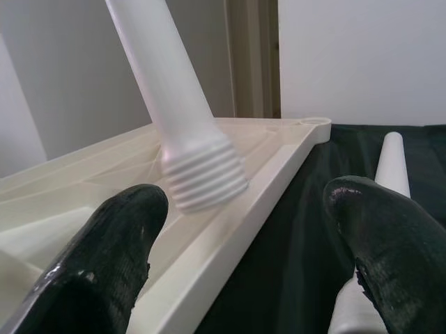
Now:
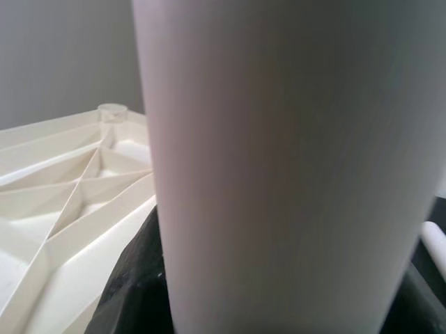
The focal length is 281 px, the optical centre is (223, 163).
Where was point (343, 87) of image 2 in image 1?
out of view
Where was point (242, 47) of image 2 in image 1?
out of view
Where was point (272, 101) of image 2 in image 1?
out of view
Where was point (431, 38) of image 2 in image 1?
out of view
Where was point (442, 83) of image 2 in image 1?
out of view
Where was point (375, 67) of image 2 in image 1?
out of view
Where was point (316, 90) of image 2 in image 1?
out of view
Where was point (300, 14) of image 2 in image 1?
out of view
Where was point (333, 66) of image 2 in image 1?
out of view
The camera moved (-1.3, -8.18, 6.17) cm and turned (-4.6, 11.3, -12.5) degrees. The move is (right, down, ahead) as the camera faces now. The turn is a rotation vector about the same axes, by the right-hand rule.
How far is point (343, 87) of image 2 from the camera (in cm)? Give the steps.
Match in image 1: out of view, so can't triangulate
Depth ≈ 4.3 cm
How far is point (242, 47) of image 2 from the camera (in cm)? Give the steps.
Match in image 1: out of view, so can't triangulate
Depth ≈ 4.3 cm
